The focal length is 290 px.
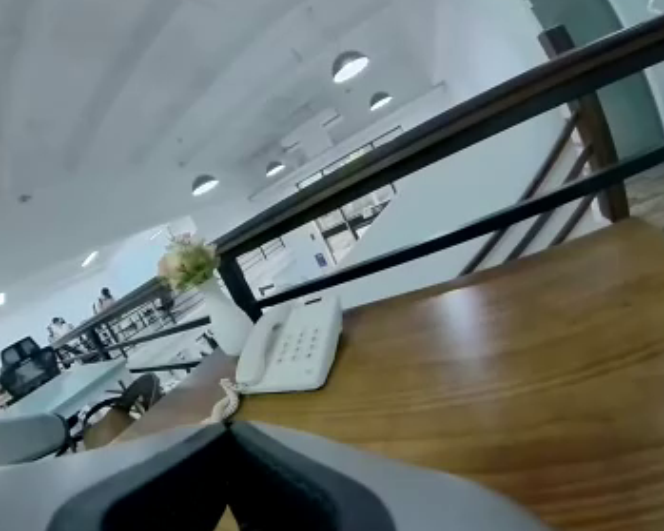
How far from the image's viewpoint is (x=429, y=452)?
36.5 cm

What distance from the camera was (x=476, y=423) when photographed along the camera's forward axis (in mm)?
377

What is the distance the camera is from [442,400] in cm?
44.6

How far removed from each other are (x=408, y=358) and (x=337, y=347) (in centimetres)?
21.3

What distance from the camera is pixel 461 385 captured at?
0.459 metres

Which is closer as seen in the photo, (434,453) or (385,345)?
(434,453)

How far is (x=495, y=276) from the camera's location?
735mm

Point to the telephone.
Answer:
[292, 345]

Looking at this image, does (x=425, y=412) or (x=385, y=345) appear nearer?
(x=425, y=412)

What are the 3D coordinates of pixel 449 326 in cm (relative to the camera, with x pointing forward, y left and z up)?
(63.6, -25.9, -12.7)

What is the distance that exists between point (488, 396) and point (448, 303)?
33.6cm

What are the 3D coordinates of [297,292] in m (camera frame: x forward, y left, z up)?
(1.179, 0.137, -0.109)

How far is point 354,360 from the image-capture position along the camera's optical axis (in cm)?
67.1

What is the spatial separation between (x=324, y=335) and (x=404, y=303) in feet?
0.923

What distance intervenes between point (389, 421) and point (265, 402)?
0.307 metres

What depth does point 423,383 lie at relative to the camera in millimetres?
506

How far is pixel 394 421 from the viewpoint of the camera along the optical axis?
44.6 cm
